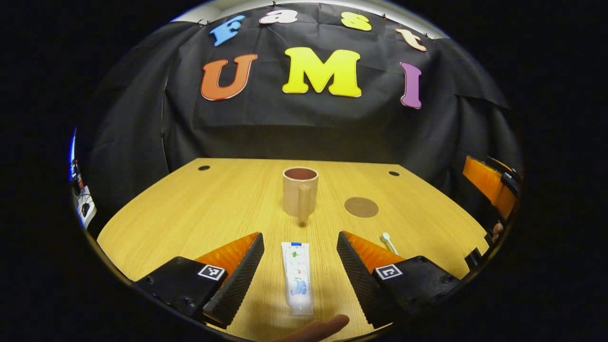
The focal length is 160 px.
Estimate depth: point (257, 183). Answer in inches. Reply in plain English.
The range from the camera to point (257, 183) is 18.2 inches.
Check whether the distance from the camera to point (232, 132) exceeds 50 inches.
no
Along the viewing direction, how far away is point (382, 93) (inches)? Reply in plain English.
From the look of it, point (382, 93) is 20.9 inches from the camera.
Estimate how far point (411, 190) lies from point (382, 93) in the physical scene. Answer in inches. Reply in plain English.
The vector from point (382, 93) to point (411, 190) has a length of 19.6 inches.
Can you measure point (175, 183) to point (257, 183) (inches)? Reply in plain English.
Point (175, 183) and point (257, 183) sit about 12.5 inches from each other.
